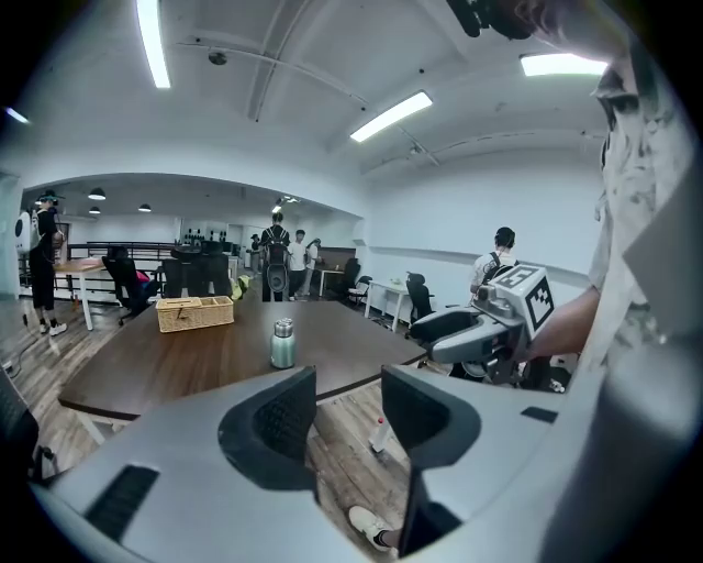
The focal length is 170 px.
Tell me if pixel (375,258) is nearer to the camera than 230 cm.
no
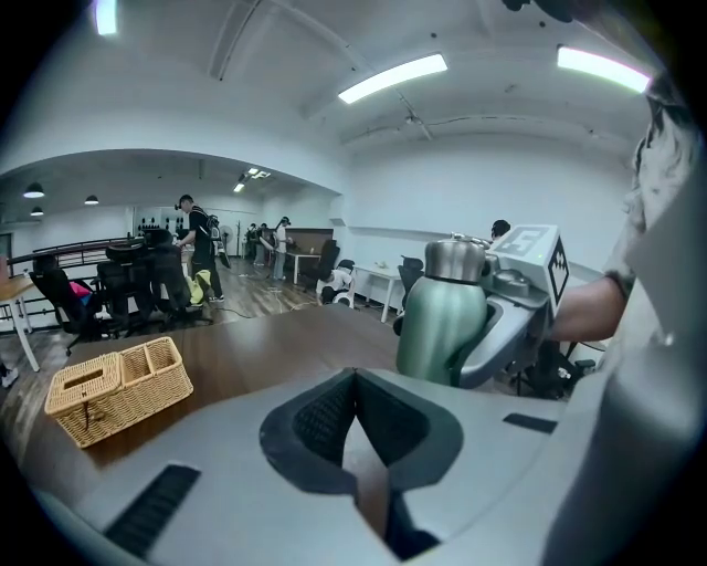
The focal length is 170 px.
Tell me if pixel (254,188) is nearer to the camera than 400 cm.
no
